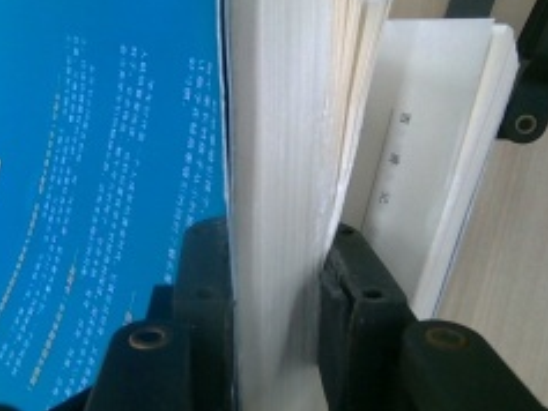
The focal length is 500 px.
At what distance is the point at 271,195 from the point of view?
8.7 centimetres

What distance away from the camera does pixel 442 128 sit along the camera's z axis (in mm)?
133

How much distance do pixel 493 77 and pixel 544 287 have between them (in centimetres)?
15.8

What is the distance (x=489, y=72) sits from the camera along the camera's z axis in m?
0.128

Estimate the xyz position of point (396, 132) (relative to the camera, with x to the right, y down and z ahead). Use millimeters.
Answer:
(33, -20, 141)

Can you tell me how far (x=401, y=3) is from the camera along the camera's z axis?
0.902ft

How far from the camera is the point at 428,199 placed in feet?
0.439

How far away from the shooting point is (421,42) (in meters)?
0.138

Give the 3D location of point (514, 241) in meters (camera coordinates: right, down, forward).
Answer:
(0.114, 0.018, 0.253)

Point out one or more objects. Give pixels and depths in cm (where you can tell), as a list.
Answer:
- thick blue-covered book (79, 181)
- pages (433, 158): 13.4 cm

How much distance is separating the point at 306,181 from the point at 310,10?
0.029m

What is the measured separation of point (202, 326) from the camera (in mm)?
75

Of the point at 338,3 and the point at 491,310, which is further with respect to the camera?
the point at 491,310

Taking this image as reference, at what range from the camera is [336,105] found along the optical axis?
9.4 centimetres

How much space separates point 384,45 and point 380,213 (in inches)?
1.85
